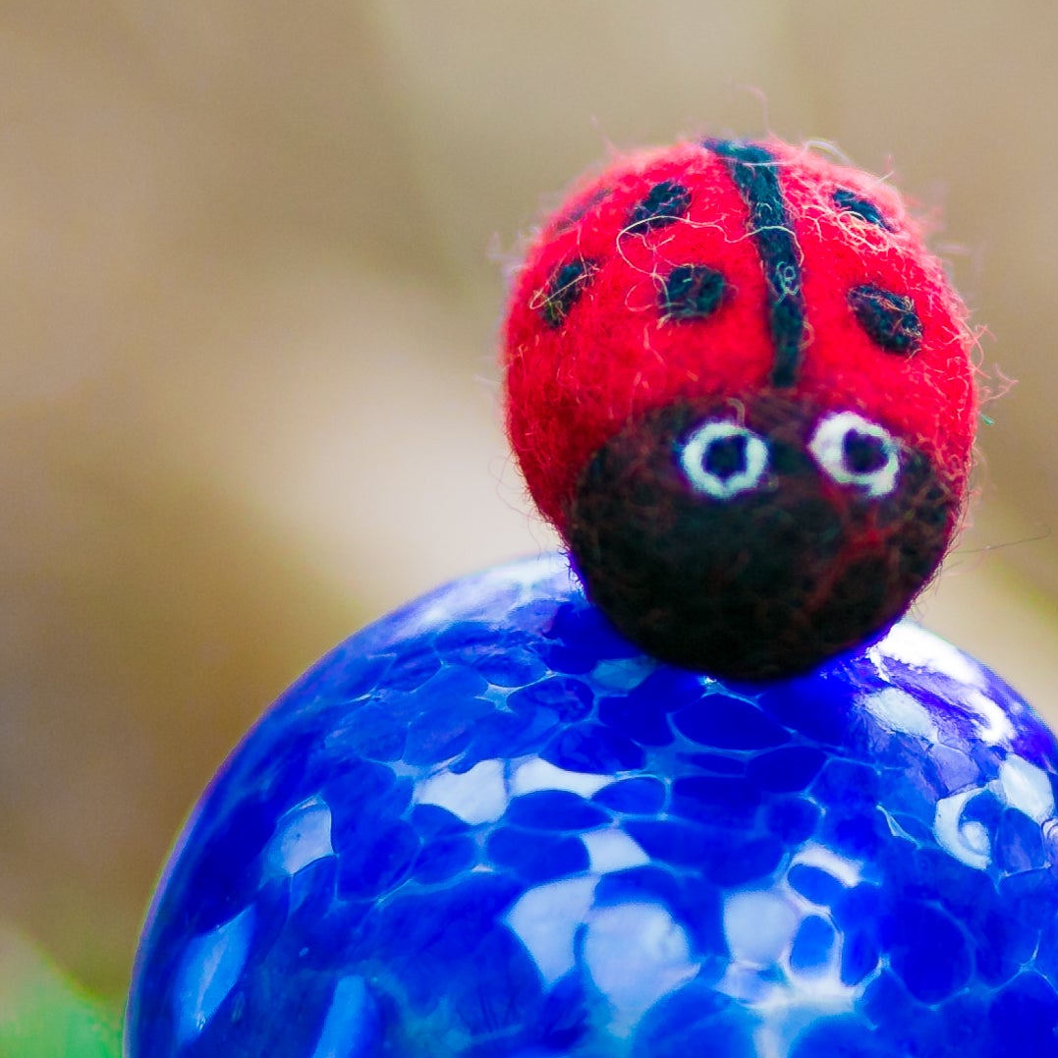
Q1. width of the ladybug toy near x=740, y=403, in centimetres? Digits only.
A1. 3.1

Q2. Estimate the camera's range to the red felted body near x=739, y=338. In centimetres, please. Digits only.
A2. 16.1

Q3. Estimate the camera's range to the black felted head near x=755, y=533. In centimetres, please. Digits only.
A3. 15.9

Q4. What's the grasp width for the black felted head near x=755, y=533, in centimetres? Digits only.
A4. 2.5

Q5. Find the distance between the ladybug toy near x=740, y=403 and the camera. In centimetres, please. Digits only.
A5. 16.0

